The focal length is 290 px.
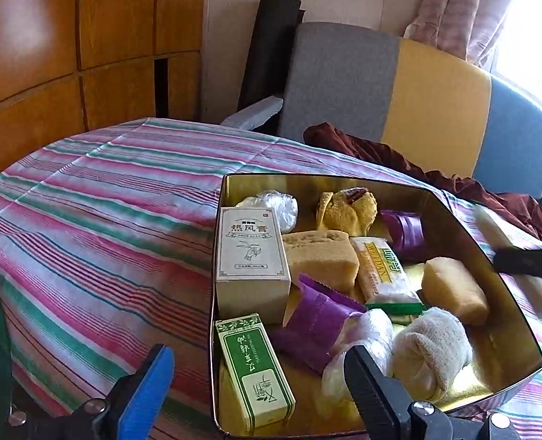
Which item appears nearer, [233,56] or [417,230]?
[417,230]

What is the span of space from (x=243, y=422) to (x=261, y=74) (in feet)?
3.900

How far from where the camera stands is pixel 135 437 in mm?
59

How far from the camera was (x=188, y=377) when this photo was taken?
17.7 cm

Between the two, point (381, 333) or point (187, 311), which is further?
point (187, 311)

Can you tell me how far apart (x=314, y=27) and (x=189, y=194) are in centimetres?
94.9

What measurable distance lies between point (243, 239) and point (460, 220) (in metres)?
0.409

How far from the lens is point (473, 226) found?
418mm

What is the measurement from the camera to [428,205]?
14.14 inches

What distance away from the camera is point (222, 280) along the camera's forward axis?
19.0cm

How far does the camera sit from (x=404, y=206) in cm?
37.3

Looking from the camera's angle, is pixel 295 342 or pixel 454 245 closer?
pixel 295 342

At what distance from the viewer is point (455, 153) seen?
2.949ft

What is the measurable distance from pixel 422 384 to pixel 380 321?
2.19 inches

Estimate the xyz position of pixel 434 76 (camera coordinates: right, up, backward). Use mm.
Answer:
(591, 551, -841)

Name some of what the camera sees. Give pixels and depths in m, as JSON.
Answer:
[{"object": "white box", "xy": [249, 262], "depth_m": 0.206}, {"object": "maroon cloth", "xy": [481, 194], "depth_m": 0.495}, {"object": "tin", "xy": [486, 267], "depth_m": 0.246}, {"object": "green box", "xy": [255, 374], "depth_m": 0.154}, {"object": "striped cloth", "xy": [95, 233], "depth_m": 0.302}]

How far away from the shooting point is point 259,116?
0.835 metres

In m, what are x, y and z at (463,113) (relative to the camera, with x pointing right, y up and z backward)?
(0.698, 0.425, -0.842)
